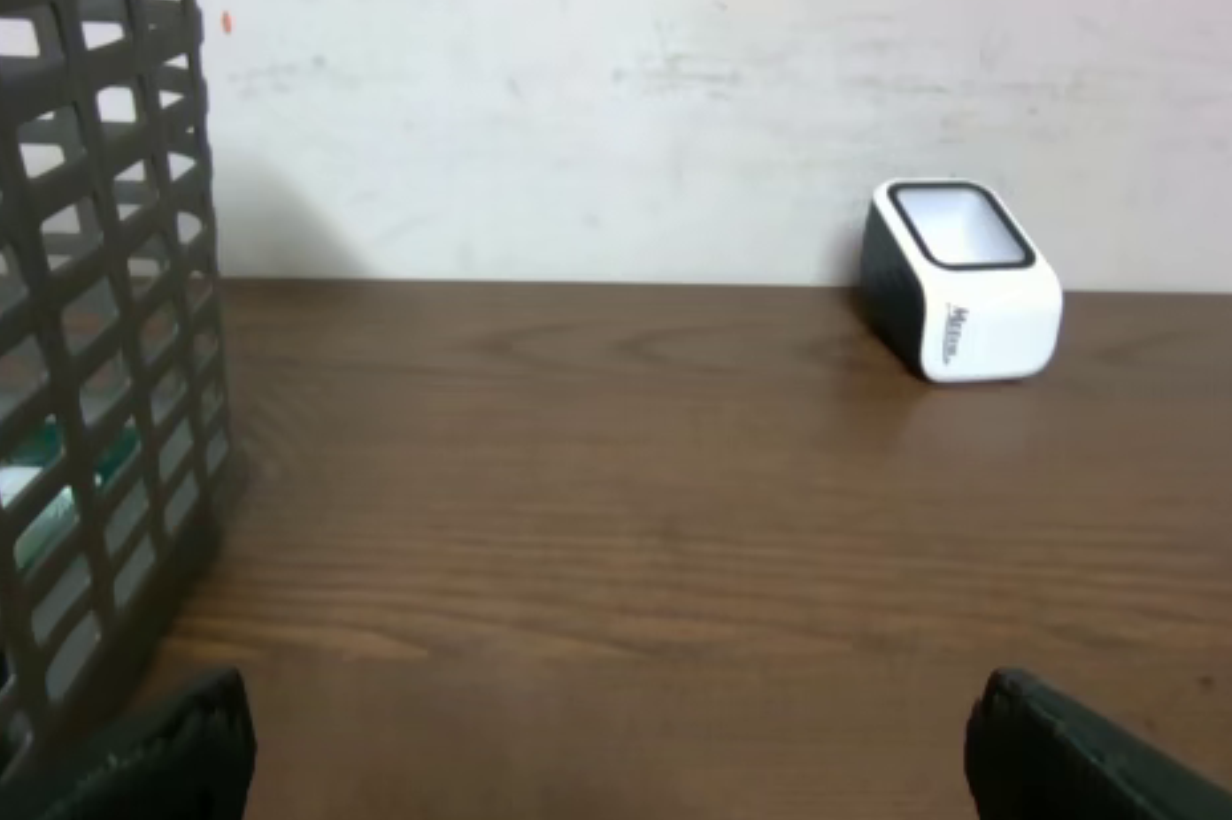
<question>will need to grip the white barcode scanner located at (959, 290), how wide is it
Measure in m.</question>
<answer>0.116 m</answer>
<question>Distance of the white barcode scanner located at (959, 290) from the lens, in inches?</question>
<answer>18.9 in</answer>
